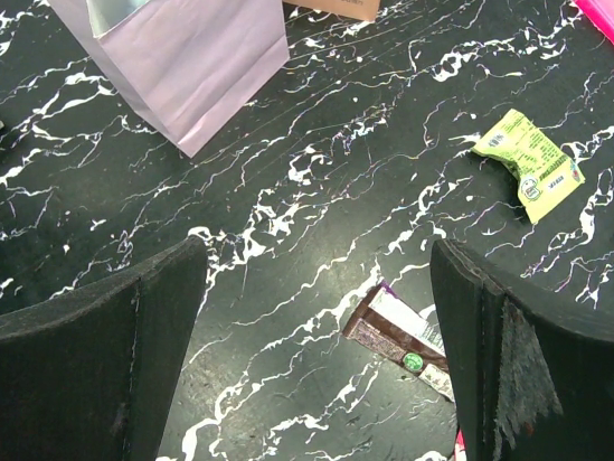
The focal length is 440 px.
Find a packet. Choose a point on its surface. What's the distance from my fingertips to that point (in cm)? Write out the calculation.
Where the fingertips would meet: at (319, 246), depth ≈ 14.9 cm
Packet: at (547, 175), depth ≈ 43.1 cm
Ahead = object depth - fingertip depth = 43.1 - 14.9 = 28.2 cm
Right of the fingertips ≈ 20.9 cm
Down from the fingertips ≈ -3.8 cm
Distance = sqrt(ahead^2 + right^2 + down^2) = sqrt(28.2^2 + 20.9^2 + (-3.8)^2) = 35.3 cm
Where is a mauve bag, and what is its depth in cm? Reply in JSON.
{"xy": [187, 58], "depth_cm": 32.1}
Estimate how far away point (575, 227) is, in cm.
43.8
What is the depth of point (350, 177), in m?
0.441
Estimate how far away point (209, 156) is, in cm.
44.0
